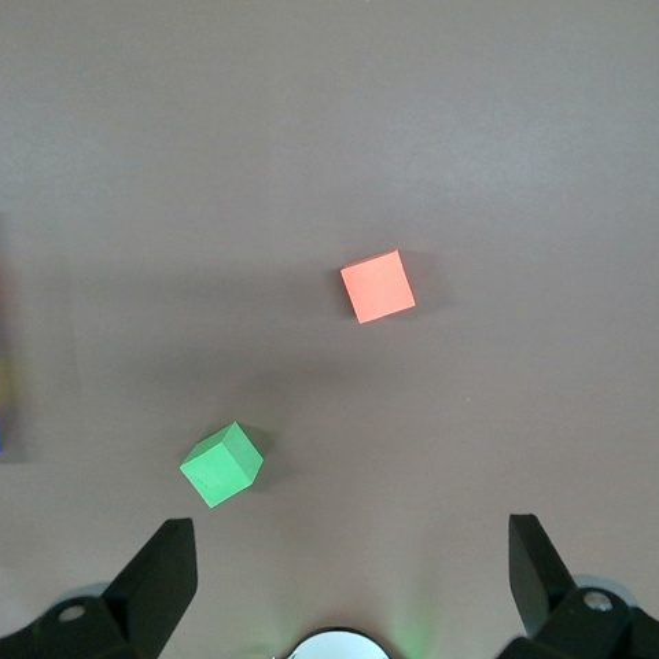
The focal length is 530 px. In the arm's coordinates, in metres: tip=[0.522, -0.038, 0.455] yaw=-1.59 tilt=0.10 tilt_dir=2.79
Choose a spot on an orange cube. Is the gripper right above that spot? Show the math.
Orange cube: at (376, 282)
Where the gripper would land: (385, 307)
Gap right in the image ≈ -0.009 m
Gap up in the image ≈ 0.027 m
Image right, in the arm's axes = (cos(yaw), sin(yaw)) = (cos(-1.59), sin(-1.59)) = (-0.019, -1.000)
Image up, in the arm's axes = (-sin(yaw), cos(yaw)) = (1.000, -0.019)
Move = gap right × image right + gap up × image up = -0.009 × (-0.019, -1.000) + 0.027 × (1.000, -0.019) = (0.027, 0.008) m
Goal = tip + move = (0.522, -0.038) + (0.027, 0.008) = (0.549, -0.030) m
Distance to move = √(0.027² + 0.008²) = 0.028 m
Lined up (within 0.02 m)? 0.028 ≥ 0.02, so no
